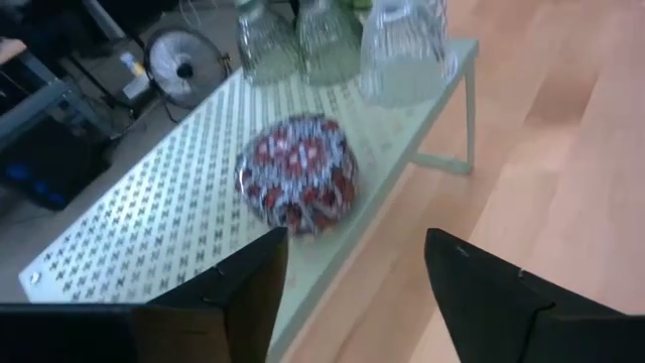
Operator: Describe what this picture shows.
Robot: A dark two-fingered gripper is in front of a pale perforated metal surface holding a round red-and-white patterned item and some clear glass containers, with a wooden floor to the right.
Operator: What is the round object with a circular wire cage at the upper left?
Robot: A fan
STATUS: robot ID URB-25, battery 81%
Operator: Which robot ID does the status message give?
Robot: The robot ID is URB-25.
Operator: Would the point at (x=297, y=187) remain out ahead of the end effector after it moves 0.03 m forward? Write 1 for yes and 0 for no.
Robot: 1
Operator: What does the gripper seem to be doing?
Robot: Possibly reaching for the red-and-white patterned item
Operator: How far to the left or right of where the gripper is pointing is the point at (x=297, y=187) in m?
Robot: left by 0.023 m
